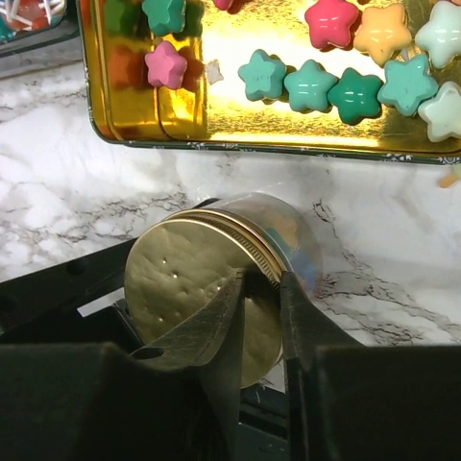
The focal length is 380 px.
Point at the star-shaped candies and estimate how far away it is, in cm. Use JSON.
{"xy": [353, 91], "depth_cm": 16.4}
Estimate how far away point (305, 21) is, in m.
0.177
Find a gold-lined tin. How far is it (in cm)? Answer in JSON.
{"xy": [286, 146], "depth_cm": 14.4}
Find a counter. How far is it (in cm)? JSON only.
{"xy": [430, 250], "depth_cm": 18.6}
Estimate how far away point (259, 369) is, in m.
0.159
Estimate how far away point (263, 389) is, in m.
0.248
